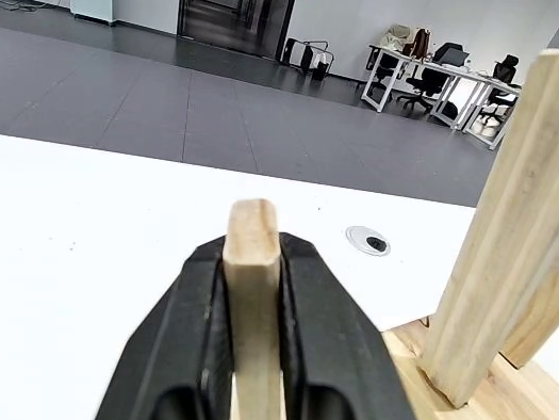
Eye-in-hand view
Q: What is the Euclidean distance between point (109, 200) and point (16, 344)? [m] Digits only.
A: 0.187
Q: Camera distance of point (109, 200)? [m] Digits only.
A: 0.363
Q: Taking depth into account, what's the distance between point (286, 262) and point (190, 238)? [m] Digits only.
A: 0.287
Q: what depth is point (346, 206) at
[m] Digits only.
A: 0.505
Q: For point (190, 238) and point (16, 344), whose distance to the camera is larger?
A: point (190, 238)
